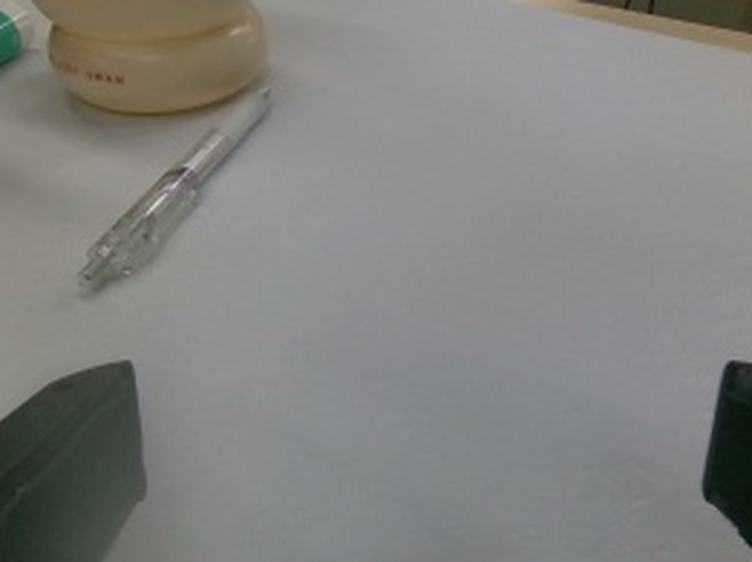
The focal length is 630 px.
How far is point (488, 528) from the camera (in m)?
0.138
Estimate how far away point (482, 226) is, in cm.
22.2
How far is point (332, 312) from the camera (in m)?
0.190
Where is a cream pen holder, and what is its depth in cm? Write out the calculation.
Pixel: (151, 56)
Endpoints: (50, 56), (263, 56)
Apparent span = 263 - 50 = 213 px
Real span ≈ 9.3 cm
Depth = focal length * real span / apparent span = 630 * 9.3 / 213 = 27.5 cm
